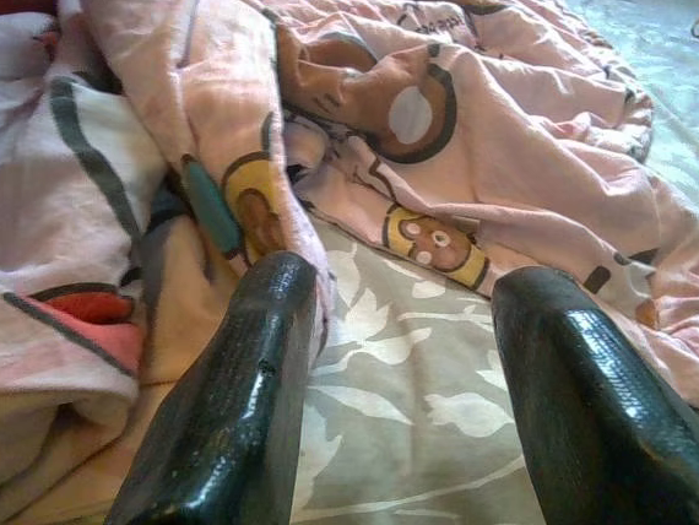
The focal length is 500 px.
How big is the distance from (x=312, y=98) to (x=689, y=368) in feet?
0.923

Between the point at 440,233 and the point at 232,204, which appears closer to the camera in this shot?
the point at 232,204

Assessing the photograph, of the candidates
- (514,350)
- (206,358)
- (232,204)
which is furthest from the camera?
(232,204)

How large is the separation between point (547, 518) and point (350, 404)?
161mm

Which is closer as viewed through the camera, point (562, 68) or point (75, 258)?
point (75, 258)

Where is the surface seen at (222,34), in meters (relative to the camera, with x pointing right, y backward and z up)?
(-0.069, -0.269, 0.124)

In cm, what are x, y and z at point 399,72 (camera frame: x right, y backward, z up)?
(3.5, -35.1, 13.6)

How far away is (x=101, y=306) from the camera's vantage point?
195 millimetres

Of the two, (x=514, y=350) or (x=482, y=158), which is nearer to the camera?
(x=514, y=350)

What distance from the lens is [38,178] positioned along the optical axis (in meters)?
0.208

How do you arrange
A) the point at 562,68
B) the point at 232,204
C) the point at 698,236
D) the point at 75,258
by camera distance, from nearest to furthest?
the point at 75,258
the point at 232,204
the point at 698,236
the point at 562,68

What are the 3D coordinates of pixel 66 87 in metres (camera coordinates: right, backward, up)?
(-0.134, -0.238, 0.083)

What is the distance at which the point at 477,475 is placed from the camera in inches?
8.93

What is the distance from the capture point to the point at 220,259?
244 millimetres

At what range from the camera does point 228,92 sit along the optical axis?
231 millimetres

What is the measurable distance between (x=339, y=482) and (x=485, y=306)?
0.136 metres

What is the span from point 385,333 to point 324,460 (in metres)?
0.079

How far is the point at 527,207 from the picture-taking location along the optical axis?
32.5 cm

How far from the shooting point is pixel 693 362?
272 millimetres

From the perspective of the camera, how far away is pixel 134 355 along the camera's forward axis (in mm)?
195

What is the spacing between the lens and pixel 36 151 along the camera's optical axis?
0.702ft

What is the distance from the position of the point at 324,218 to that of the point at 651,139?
1.375ft

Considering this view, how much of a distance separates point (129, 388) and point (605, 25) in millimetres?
975
